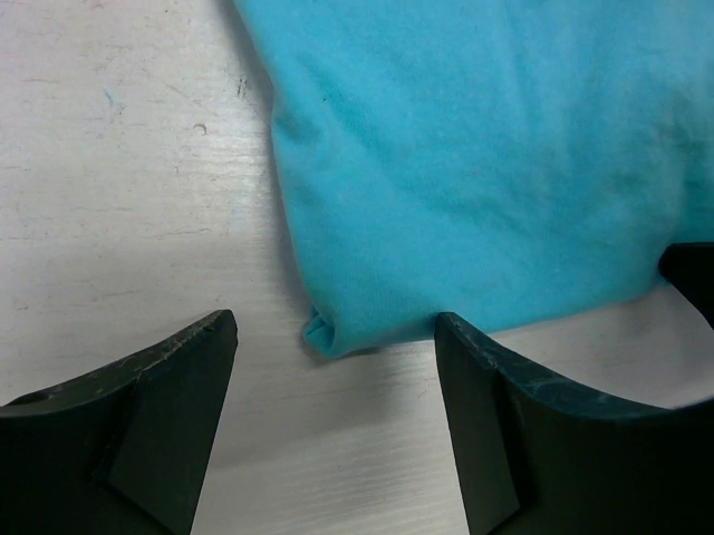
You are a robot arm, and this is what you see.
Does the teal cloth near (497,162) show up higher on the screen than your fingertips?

yes

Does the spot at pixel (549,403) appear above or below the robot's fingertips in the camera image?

below

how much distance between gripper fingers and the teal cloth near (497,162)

3.3 in

